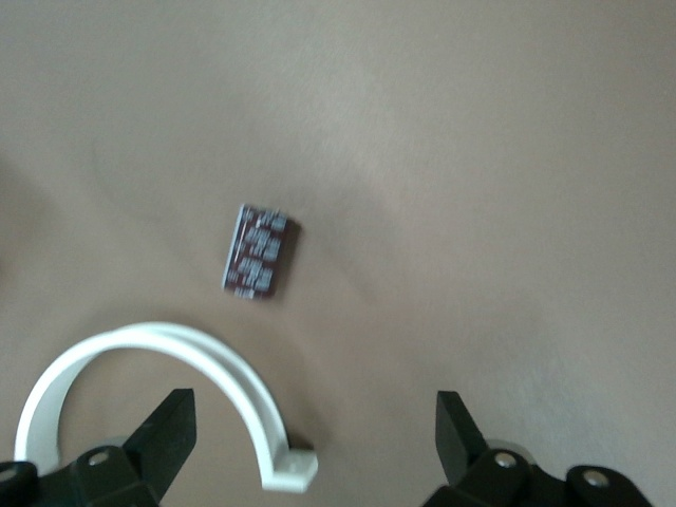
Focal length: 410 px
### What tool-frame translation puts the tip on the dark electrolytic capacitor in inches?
1.2 inches to the left, 2.9 inches up, 2.1 inches forward

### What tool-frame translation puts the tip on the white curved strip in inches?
0.8 inches to the left, 2.4 inches down, 2.2 inches forward

